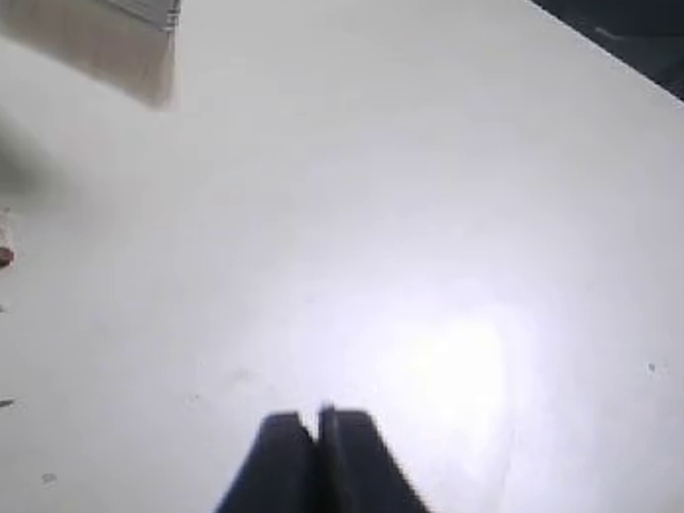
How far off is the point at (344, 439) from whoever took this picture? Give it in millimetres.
107
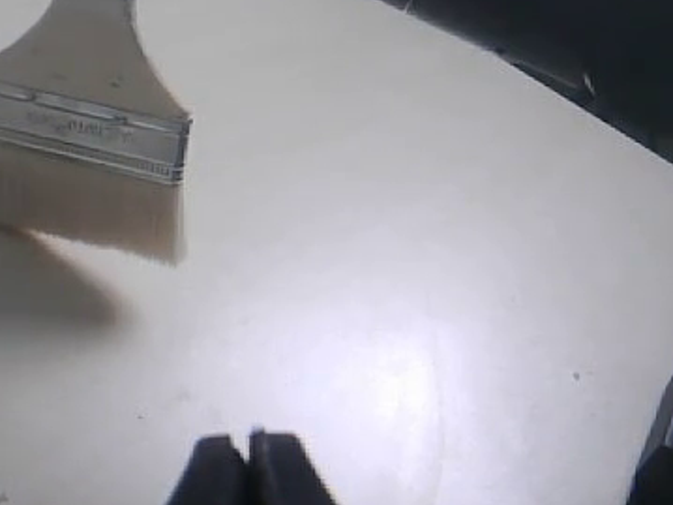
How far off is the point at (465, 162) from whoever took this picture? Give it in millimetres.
694
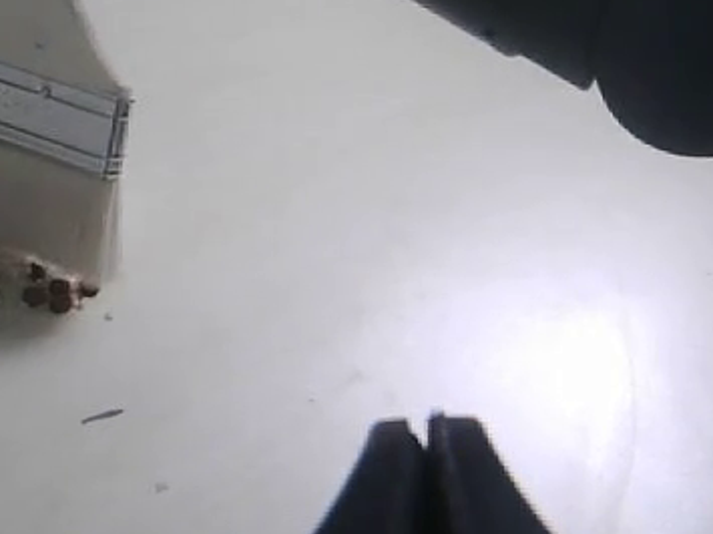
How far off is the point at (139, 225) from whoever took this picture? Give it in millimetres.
412
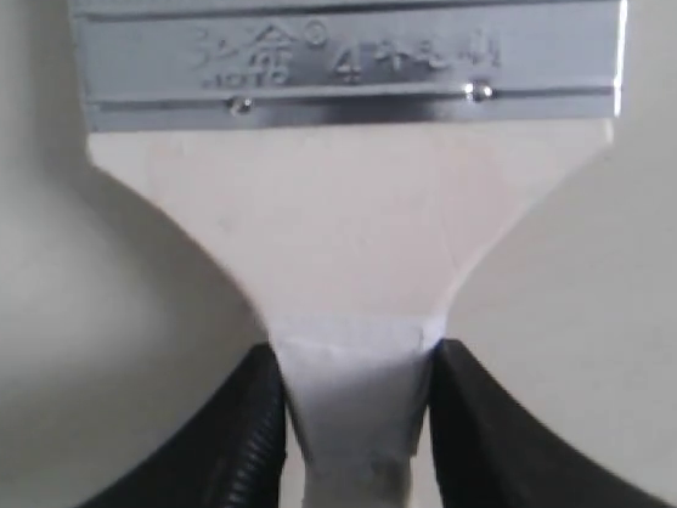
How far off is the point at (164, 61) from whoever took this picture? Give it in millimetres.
93
